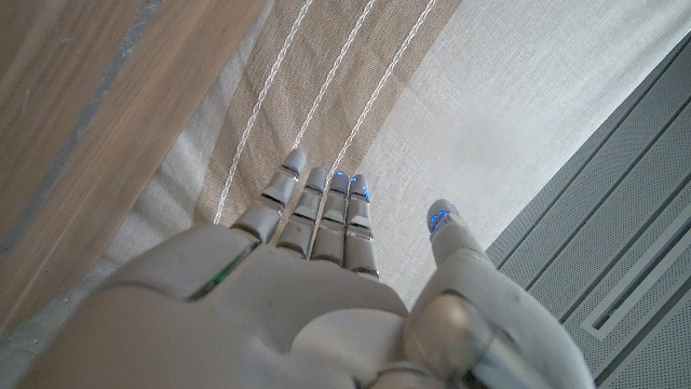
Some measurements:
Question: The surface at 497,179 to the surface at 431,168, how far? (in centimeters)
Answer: Around 19.7 cm.

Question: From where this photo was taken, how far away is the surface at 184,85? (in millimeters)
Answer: Around 397 mm.

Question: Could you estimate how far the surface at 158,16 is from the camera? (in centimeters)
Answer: Around 26.8 cm.

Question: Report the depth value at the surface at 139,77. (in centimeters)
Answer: Around 30.0 cm.

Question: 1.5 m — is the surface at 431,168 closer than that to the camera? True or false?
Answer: True.

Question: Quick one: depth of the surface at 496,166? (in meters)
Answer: Around 0.647 m.

